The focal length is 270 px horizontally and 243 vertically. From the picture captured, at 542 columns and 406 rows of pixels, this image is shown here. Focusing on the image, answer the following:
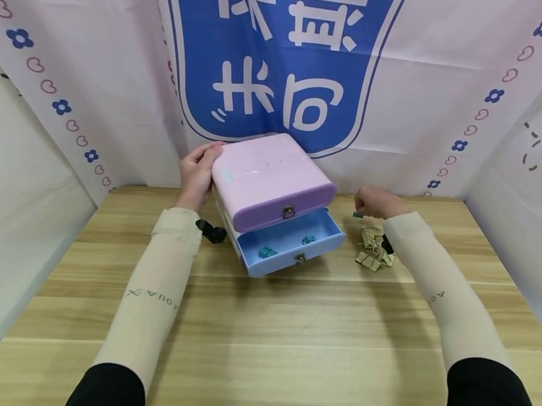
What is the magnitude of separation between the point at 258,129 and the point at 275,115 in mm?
53

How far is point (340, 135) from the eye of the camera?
616 mm

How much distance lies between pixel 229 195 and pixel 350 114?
337 millimetres

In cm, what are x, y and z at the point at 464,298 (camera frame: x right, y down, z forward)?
(26.6, 14.6, 35.3)

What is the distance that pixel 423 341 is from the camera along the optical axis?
48.1cm

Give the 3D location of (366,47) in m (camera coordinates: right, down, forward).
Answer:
(0.174, -0.315, 0.484)

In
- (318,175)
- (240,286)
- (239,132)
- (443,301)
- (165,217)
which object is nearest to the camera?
(443,301)

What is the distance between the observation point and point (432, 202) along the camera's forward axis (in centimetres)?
76.6

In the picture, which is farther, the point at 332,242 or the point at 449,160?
the point at 449,160

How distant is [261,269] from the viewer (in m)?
0.480

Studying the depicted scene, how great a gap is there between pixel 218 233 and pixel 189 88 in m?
0.321

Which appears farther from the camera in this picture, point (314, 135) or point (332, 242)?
point (314, 135)

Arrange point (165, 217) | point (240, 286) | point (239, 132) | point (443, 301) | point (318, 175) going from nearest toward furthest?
point (443, 301)
point (165, 217)
point (318, 175)
point (240, 286)
point (239, 132)

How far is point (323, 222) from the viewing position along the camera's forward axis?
1.937ft

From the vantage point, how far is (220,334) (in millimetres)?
506

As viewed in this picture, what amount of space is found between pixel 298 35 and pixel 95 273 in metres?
0.647

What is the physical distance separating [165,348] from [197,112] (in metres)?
0.507

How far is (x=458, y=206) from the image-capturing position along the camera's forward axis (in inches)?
29.15

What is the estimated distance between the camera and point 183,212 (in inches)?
18.44

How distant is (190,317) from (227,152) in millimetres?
360

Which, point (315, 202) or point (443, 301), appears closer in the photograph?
point (443, 301)

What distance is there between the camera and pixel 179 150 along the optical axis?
2.294 ft

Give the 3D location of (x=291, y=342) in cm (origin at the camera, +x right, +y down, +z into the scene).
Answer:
(3.8, 28.2, 49.1)
